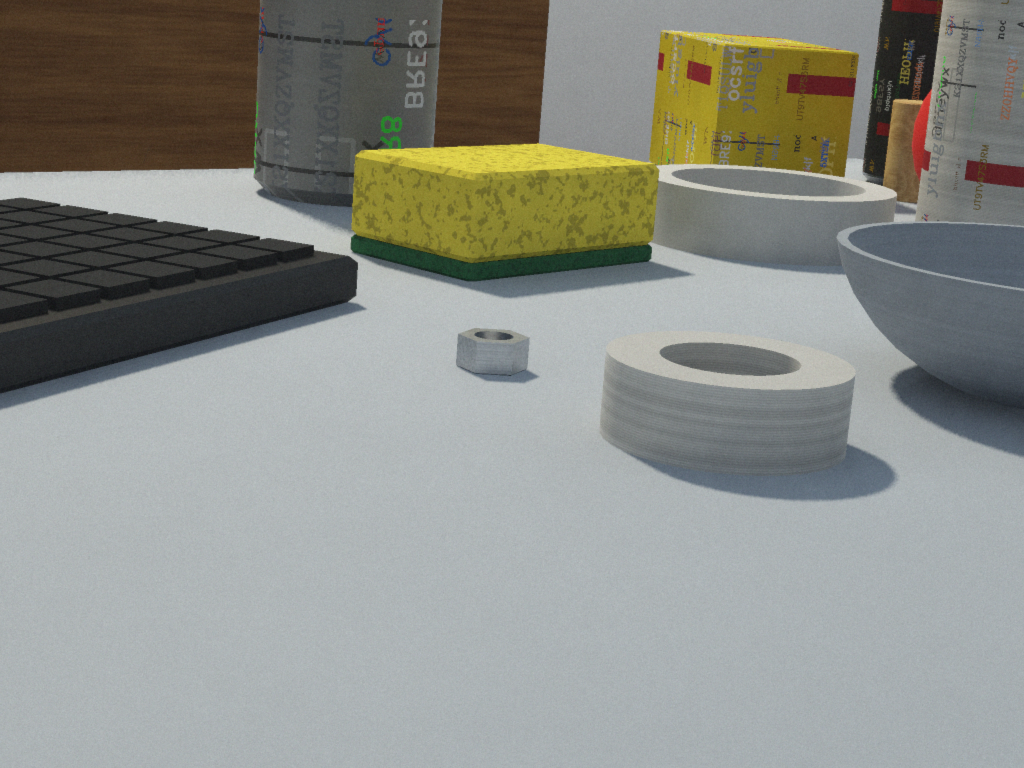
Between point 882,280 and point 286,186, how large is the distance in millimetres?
324

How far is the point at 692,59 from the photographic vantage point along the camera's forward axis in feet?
2.85

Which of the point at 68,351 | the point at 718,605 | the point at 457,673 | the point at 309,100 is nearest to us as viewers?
the point at 457,673

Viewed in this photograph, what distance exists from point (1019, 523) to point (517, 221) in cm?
25.6

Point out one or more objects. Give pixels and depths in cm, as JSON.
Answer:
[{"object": "nut", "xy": [492, 351], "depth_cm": 44.5}, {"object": "box", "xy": [752, 102], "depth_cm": 82.5}]

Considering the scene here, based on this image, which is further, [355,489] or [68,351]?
[68,351]

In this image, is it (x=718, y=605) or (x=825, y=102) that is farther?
(x=825, y=102)

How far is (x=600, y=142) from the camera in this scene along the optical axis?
3584 millimetres

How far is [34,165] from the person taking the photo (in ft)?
3.51

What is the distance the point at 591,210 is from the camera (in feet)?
1.97

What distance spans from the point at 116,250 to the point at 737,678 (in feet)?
0.89

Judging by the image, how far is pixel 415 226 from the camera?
0.58 metres

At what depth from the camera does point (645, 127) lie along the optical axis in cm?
356.4

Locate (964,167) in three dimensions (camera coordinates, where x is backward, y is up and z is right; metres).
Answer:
(-0.637, 0.078, 0.164)

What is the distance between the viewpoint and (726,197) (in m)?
0.65

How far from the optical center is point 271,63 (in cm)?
70.1

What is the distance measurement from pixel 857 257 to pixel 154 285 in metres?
0.18

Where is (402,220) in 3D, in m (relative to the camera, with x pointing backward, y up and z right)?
(-0.585, 0.054, -0.036)
